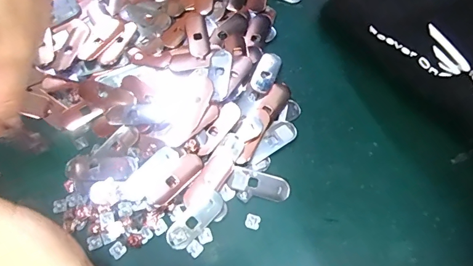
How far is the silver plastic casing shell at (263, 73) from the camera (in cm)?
33.4
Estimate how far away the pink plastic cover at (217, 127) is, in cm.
30.6
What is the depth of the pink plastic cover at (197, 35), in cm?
34.4
